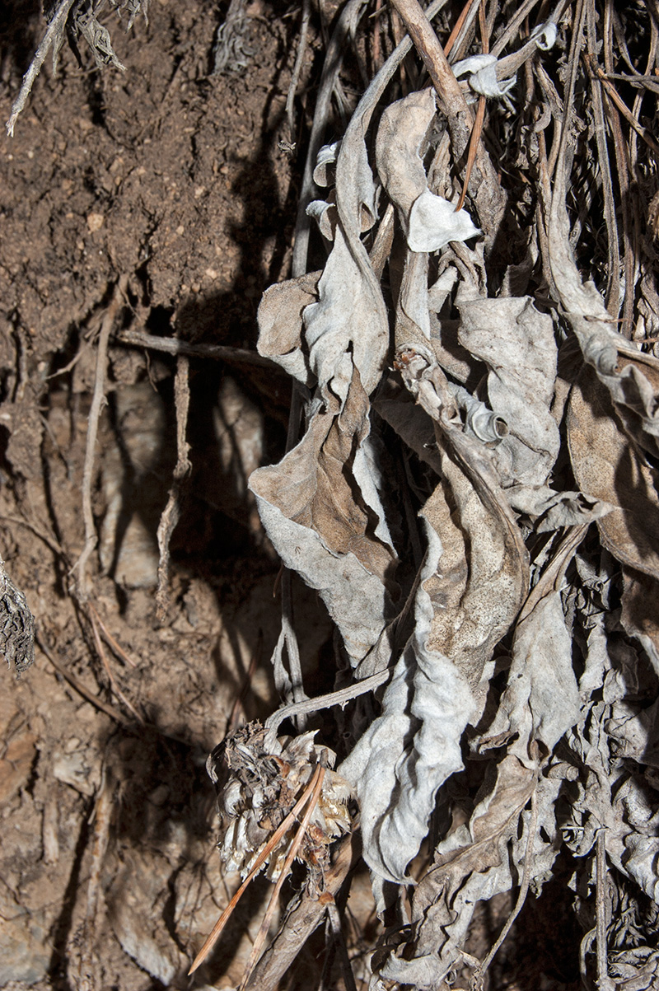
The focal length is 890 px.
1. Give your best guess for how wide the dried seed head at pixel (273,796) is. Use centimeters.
4.8
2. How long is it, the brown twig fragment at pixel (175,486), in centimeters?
9.7
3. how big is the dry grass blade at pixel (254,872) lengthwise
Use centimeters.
6.6
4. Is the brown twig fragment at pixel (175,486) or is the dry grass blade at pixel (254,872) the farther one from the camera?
brown twig fragment
